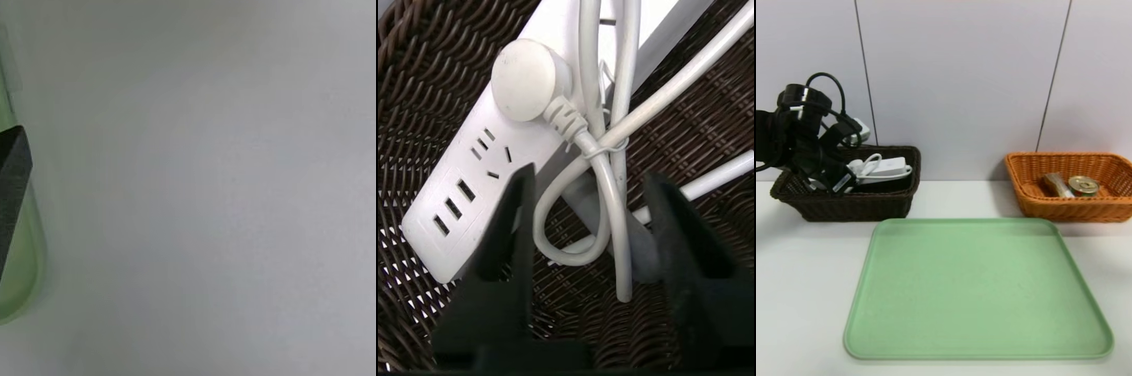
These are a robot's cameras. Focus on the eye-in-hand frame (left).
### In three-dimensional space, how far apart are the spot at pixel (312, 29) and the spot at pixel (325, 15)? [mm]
8 mm

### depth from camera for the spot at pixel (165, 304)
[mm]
322 mm

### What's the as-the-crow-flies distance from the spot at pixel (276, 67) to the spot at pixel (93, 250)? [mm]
126 mm

